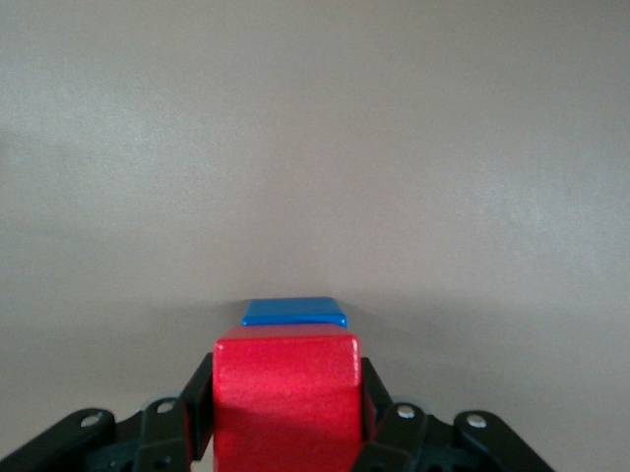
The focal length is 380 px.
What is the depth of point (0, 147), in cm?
20.8
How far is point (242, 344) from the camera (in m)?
0.146
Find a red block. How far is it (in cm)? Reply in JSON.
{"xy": [287, 379], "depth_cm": 14.3}
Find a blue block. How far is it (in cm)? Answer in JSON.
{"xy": [268, 310], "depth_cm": 20.1}
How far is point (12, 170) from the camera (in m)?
0.209
